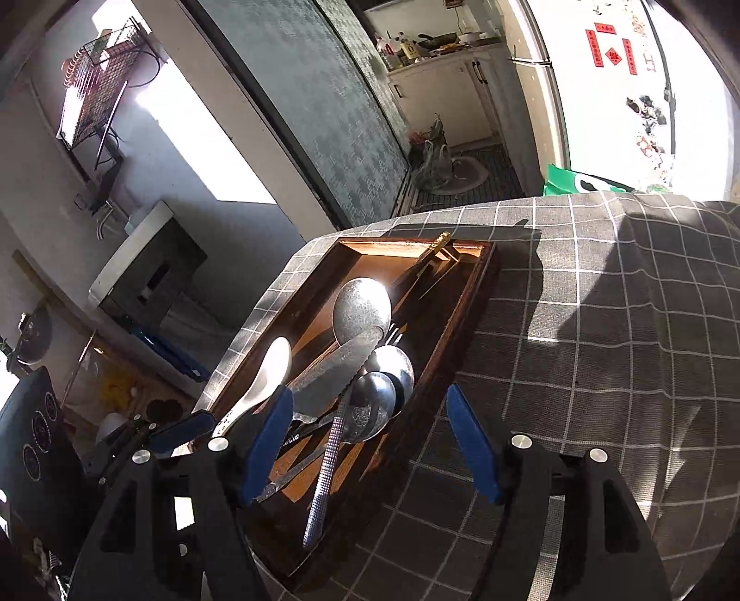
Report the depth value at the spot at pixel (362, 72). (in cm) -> 114.6 cm
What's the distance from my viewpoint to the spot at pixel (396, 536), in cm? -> 12.5 cm
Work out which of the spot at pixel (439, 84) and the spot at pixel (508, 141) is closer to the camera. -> the spot at pixel (508, 141)
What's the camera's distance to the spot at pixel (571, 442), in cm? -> 11.4 cm
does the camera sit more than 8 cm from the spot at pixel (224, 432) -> yes
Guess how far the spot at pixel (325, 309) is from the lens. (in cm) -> 26.9 cm
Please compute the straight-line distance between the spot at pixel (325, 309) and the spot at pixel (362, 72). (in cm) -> 157.2 cm
